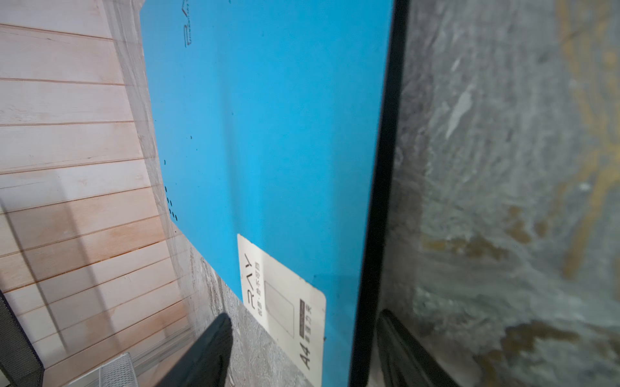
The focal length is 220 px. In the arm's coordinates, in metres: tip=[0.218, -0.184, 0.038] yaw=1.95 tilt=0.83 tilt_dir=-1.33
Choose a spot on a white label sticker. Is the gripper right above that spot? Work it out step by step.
White label sticker: at (283, 301)
Spot straight below the gripper: (317, 312)
Gap right in the image ≈ -0.025 m
Gap up in the image ≈ -0.012 m, after correcting for the viewing angle (in raw pixels, the point is above the landing spot)
Image right, in the arm's axes = (cos(yaw), sin(yaw)) = (cos(1.95), sin(1.95)) = (-0.370, 0.929)
Image up, in the arm's axes = (-sin(yaw), cos(yaw)) = (-0.929, -0.370)
Move = gap right × image right + gap up × image up = -0.025 × (-0.370, 0.929) + (-0.012) × (-0.929, -0.370) = (0.020, -0.019) m
Goal = tip + move = (0.218, -0.184) + (0.020, -0.019) = (0.238, -0.203) m
Length of the move = √(0.020² + (-0.019)²) = 0.028 m
Lined up (within 0.02 m)? 0.028 ≥ 0.02, so no
